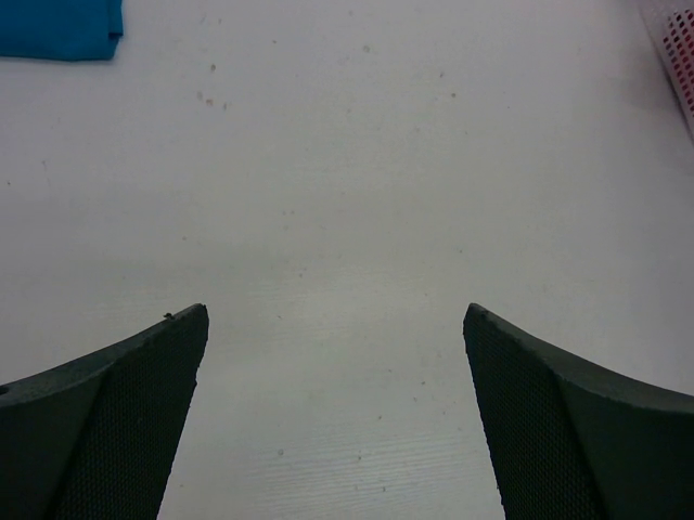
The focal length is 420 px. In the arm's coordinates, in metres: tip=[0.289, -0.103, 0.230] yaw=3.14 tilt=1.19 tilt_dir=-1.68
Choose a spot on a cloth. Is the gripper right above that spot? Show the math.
Cloth: at (49, 29)
Going straight down, the gripper lands at: (271, 375)
Offset right in the picture ≈ -0.200 m
Offset up in the picture ≈ 0.268 m
Picture right, in the arm's axes = (cos(yaw), sin(yaw)) = (cos(3.14), sin(3.14)) = (-1.000, 0.002)
Picture up, in the arm's axes = (-sin(yaw), cos(yaw)) = (-0.002, -1.000)
Move = offset right × picture right + offset up × picture up = -0.200 × (-1.000, 0.002) + 0.268 × (-0.002, -1.000) = (0.199, -0.268) m
Target = tip + move = (0.289, -0.103) + (0.199, -0.268) = (0.488, -0.371) m
Length of the move = √(0.199² + (-0.268)²) = 0.334 m
Lined up (within 0.02 m)? 0.334 ≥ 0.02, so no
